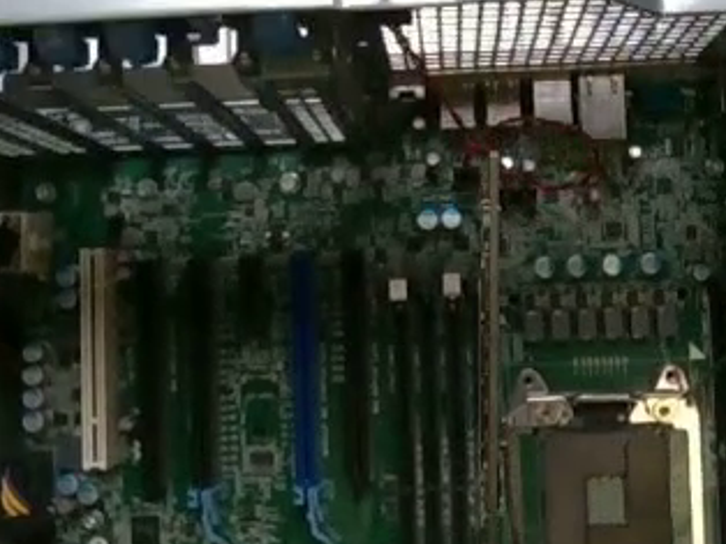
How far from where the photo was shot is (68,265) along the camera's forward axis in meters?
0.377

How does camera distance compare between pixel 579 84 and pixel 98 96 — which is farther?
pixel 579 84

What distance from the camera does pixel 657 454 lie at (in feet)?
1.155

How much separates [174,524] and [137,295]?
9.3 centimetres

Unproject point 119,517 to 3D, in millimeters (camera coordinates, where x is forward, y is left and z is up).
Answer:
(372, 97, -98)

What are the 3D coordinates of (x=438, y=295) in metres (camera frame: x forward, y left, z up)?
(0.356, -0.030, -0.009)

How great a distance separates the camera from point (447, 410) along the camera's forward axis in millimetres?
361

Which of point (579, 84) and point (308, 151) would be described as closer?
point (579, 84)

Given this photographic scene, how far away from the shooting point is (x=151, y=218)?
37.8 centimetres

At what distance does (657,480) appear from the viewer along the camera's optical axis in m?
0.351

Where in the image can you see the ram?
[489, 387]

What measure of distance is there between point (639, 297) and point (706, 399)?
1.88 inches

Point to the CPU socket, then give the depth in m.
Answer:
[606, 491], 0.353 m

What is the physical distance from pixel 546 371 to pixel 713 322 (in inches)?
2.70

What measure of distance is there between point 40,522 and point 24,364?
8.1 cm

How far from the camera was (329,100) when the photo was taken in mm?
292

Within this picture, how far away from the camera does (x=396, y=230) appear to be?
36.8 centimetres

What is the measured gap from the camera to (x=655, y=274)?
1.169 feet
